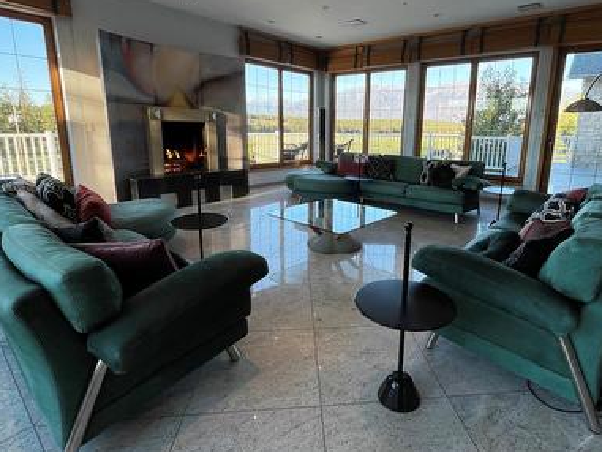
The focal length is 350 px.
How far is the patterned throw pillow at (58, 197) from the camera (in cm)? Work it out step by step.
Endpoints: (35, 181), (77, 212)
Physical size ≈ 36.3 cm
Apparent size = √((77 − 35)² + (212 − 181)²) = 52 px
Distance from the camera = focal length × physical size ÷ apparent size = 350 × 36.3 ÷ 52 = 244.3 cm
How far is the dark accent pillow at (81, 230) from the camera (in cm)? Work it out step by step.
Endpoints: (61, 239), (109, 227)
Physical size ≈ 22.9 cm
Apparent size = √((109 − 61)² + (239 − 227)²) = 49 px
Distance from the camera = focal length × physical size ÷ apparent size = 350 × 22.9 ÷ 49 = 163.6 cm
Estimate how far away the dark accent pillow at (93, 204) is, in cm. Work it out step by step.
Endpoints: (83, 184), (83, 221)
Physical size ≈ 27.0 cm
Apparent size = 221 − 184 = 37 px
Distance from the camera = focal length × physical size ÷ apparent size = 350 × 27.0 ÷ 37 = 255.4 cm
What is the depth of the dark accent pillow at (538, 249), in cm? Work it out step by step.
Endpoints: (569, 226), (528, 276)
Physical size ≈ 31.3 cm
Apparent size = √((569 − 528)² + (276 − 226)²) = 65 px
Distance from the camera = focal length × physical size ÷ apparent size = 350 × 31.3 ÷ 65 = 168.5 cm
